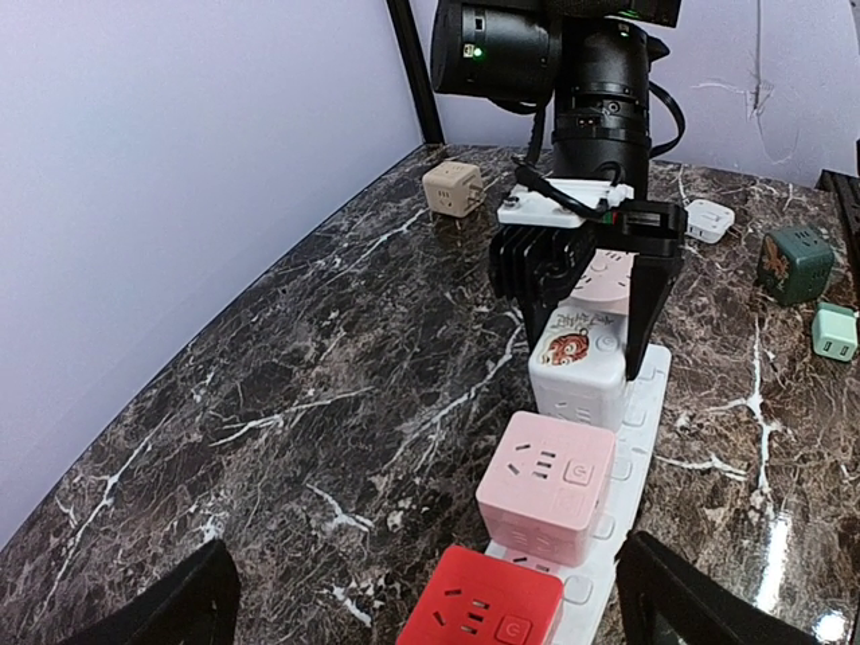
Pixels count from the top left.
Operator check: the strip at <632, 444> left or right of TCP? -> right
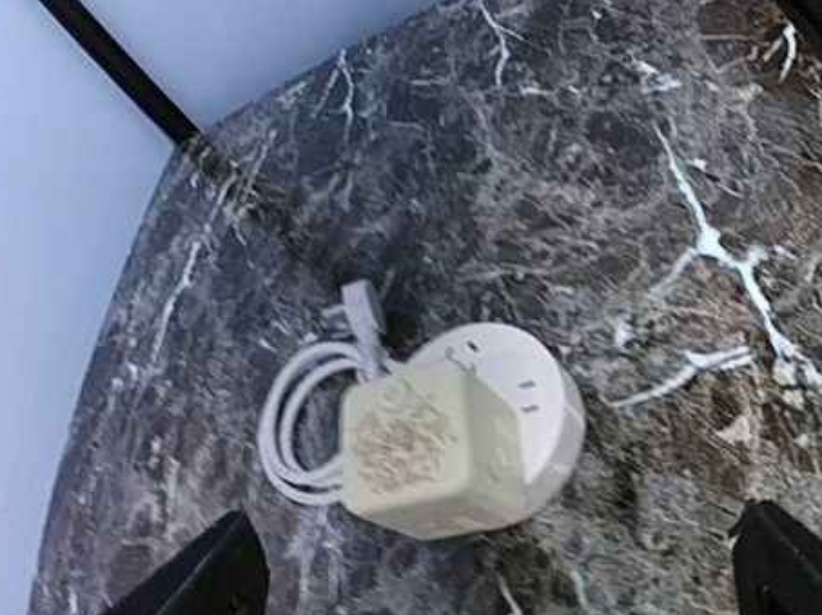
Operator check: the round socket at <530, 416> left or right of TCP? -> right
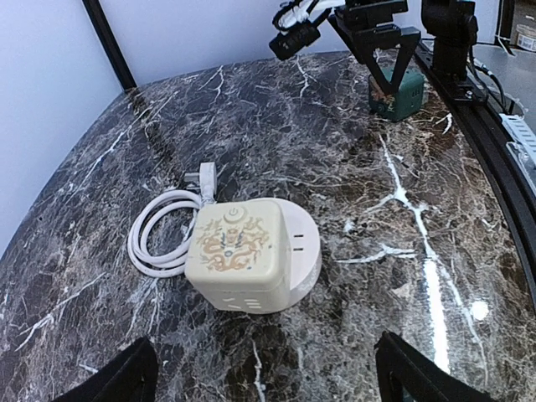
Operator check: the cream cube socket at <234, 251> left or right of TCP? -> left
